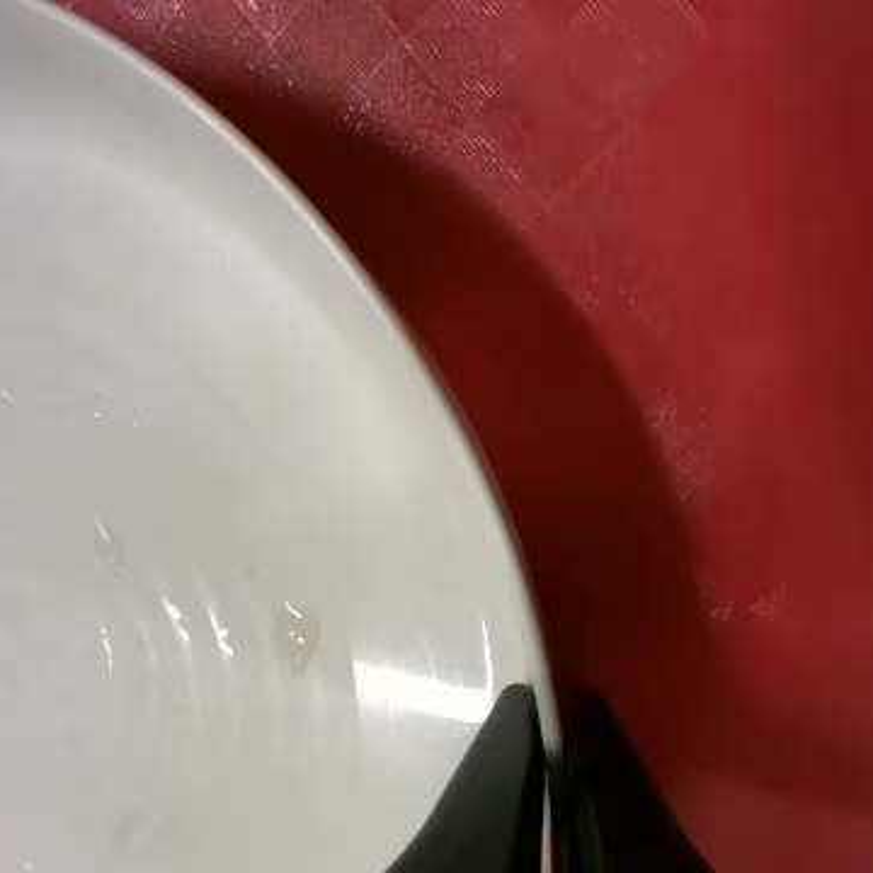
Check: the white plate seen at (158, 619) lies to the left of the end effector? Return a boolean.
True
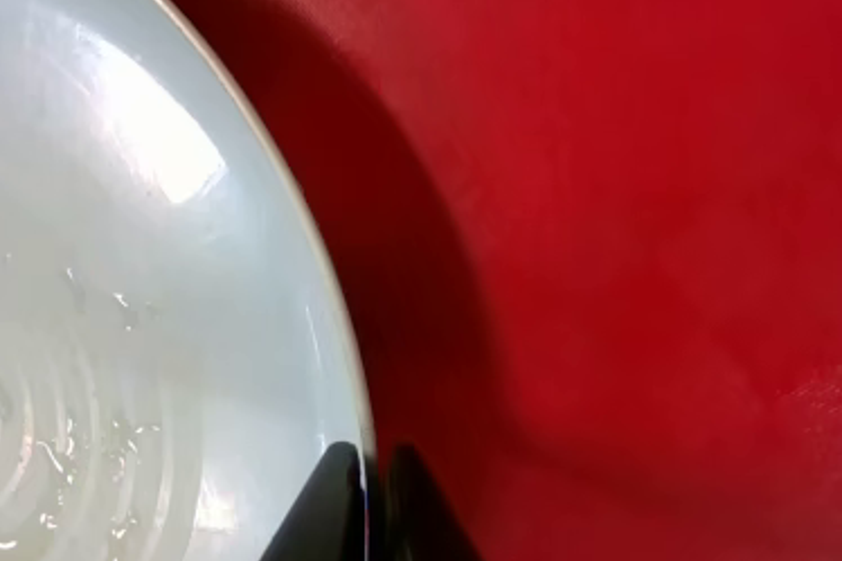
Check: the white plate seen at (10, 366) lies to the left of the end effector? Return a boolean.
True
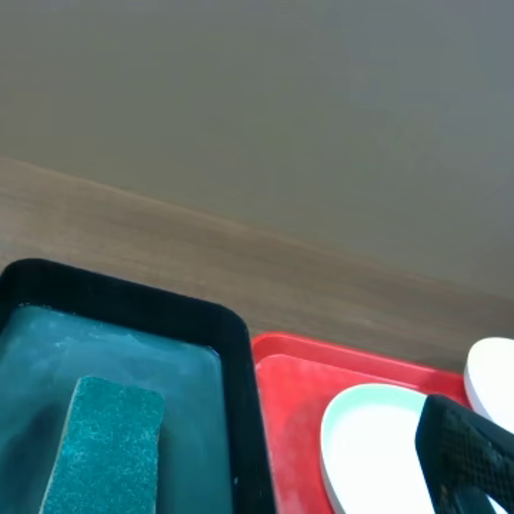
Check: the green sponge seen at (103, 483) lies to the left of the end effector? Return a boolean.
True
